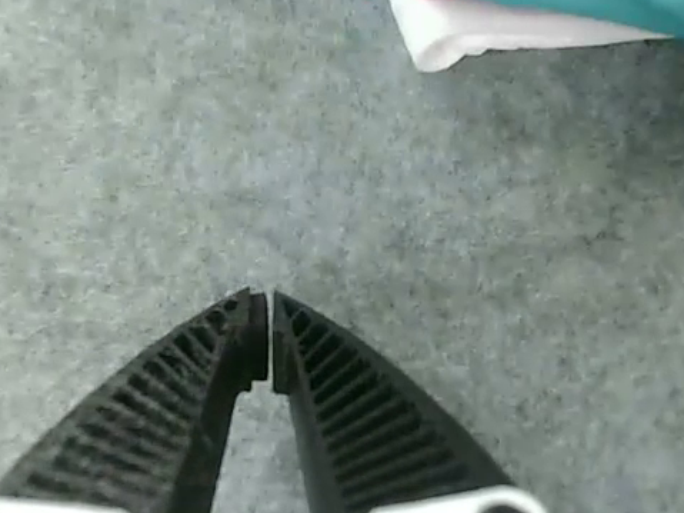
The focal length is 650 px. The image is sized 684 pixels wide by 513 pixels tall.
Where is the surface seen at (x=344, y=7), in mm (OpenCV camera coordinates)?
(1, -53, 136)

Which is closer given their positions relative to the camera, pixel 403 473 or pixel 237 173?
pixel 403 473

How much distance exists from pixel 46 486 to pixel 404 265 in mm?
78

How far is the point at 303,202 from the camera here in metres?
0.135

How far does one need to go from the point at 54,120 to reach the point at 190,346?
61 mm

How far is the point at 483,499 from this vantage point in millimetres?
82

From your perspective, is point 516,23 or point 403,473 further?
point 516,23

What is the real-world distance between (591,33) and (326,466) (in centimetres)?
9.0

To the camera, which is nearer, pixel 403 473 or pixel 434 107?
pixel 403 473

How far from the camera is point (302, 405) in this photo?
103 mm

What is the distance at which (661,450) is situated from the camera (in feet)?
0.441

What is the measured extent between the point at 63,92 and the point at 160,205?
3.2cm

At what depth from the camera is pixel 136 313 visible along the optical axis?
134 mm

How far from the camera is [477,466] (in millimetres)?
90

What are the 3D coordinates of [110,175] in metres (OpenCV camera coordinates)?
(-0.049, -0.017, 0.134)

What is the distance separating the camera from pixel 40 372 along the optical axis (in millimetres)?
134

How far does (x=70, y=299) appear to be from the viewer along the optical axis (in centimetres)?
13.4

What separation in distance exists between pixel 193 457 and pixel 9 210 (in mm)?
76

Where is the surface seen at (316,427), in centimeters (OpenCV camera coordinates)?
(-0.4, 2.5, 9.6)

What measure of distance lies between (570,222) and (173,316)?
84 millimetres

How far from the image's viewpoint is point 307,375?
108mm
